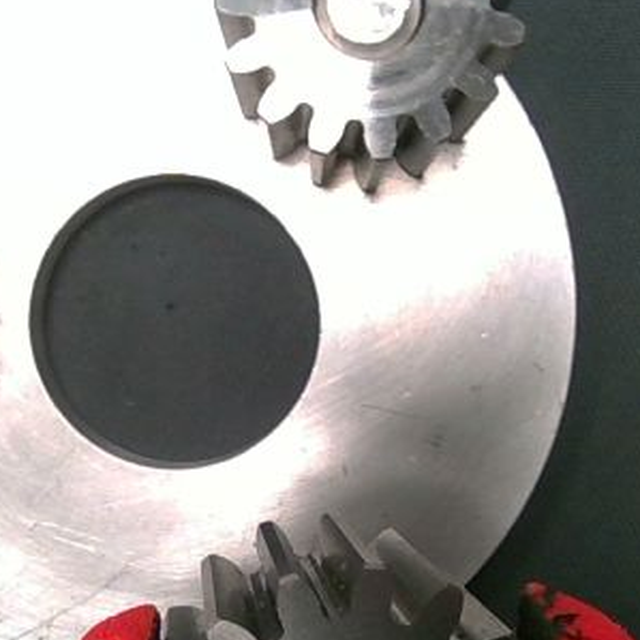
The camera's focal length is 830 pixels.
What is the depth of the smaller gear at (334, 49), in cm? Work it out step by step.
Actual size ≈ 3.9 cm
Edge pixels: (230, 49), (514, 49)
Size in the image = 514 − 230 = 284 px
Distance = focal length × actual size / size in the image = 830 × 3.9 / 284 = 11.4 cm
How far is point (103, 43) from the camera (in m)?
0.137
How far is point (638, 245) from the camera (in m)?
0.145
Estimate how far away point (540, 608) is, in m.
0.086
